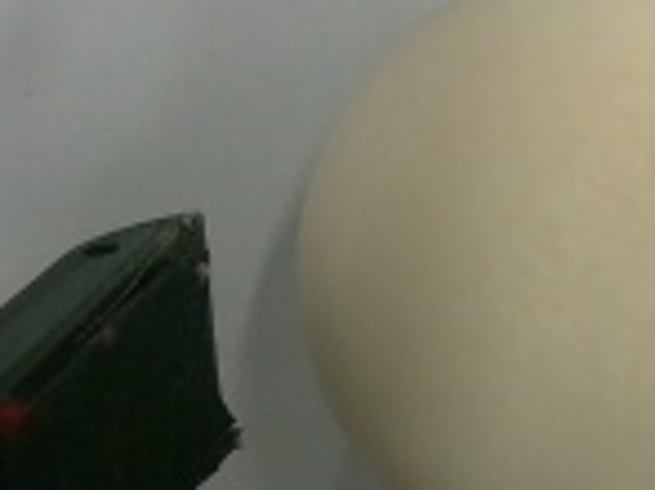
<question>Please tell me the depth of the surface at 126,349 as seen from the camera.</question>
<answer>81 millimeters</answer>
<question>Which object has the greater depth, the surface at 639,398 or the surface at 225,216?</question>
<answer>the surface at 225,216</answer>
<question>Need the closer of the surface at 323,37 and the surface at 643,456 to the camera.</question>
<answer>the surface at 643,456</answer>
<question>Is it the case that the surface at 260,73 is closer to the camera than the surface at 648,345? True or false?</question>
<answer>false</answer>
